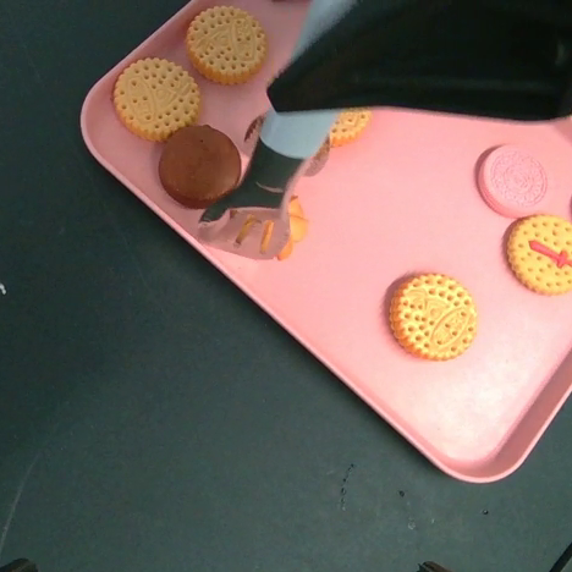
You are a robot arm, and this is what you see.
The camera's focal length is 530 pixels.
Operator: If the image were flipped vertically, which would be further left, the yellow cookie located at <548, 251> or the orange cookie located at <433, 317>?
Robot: The orange cookie
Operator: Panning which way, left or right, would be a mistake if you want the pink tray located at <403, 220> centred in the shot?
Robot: Left
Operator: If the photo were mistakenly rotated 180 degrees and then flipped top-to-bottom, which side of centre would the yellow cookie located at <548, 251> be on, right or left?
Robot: Left
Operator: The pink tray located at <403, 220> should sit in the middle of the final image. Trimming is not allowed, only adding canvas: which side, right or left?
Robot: Right
